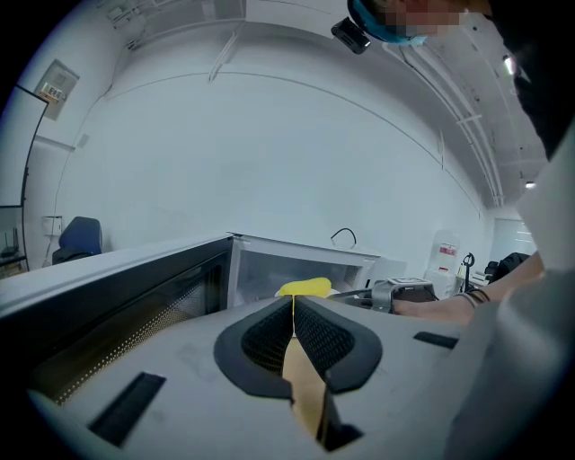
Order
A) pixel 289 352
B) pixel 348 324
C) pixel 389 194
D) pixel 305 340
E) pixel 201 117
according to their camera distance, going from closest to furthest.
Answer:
pixel 348 324, pixel 305 340, pixel 289 352, pixel 201 117, pixel 389 194

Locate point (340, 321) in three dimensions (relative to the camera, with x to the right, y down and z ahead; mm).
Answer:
(29, 51, 65)

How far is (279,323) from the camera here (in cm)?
8.6

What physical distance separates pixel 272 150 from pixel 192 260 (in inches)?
31.66

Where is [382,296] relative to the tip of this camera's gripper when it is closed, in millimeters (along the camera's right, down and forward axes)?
(122, 40, 45)

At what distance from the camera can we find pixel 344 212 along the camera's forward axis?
2.780 feet

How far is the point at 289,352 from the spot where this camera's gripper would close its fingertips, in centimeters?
25.1

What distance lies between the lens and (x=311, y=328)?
0.081 metres

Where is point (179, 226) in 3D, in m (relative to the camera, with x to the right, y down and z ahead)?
(-0.660, -0.017, 0.690)

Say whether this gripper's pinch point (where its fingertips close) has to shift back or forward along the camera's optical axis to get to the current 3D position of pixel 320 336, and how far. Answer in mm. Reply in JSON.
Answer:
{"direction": "back", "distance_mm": 37}

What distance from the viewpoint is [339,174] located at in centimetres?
82.1

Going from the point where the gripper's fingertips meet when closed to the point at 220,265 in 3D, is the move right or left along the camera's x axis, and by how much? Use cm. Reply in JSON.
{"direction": "left", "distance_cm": 11.2}

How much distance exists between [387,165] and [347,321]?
4.097ft

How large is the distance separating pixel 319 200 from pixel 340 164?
0.298 metres

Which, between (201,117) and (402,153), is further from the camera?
(402,153)

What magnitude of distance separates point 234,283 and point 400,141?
1.581m

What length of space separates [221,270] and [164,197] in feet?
2.761

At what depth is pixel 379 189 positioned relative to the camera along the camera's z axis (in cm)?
88.2

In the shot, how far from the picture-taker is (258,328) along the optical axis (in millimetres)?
67

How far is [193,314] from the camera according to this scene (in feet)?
0.479

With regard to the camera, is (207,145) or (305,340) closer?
(305,340)

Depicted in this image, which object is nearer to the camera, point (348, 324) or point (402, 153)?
point (348, 324)

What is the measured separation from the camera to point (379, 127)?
85.0 cm

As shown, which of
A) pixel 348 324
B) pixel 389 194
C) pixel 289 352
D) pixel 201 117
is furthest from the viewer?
pixel 389 194

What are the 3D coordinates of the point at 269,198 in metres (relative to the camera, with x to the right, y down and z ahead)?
(-0.108, -0.182, 0.764)

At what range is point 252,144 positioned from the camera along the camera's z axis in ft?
2.362

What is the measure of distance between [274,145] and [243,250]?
744 mm
